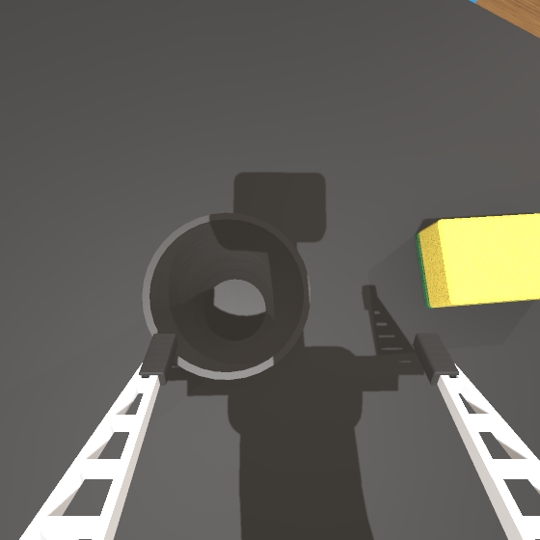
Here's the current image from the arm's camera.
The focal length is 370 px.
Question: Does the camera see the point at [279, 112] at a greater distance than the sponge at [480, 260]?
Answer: yes

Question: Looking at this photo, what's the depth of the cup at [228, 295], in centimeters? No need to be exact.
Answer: 27 cm

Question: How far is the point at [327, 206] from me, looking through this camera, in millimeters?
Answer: 286 mm

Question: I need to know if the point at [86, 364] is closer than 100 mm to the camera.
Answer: no

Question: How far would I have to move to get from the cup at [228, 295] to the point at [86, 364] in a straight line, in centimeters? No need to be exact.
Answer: 11 cm

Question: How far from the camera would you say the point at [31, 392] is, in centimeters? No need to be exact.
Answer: 25 cm

